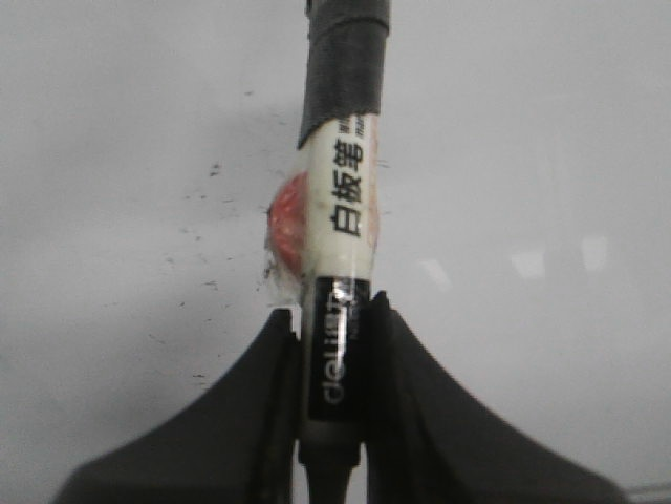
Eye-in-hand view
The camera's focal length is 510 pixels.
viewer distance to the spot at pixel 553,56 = 0.219 m
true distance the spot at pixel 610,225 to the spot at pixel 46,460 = 0.364 m
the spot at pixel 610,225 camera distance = 0.262 m
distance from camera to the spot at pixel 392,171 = 0.242 m
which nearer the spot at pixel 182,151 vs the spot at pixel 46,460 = the spot at pixel 182,151
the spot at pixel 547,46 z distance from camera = 0.217 m
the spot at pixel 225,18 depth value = 0.204 m
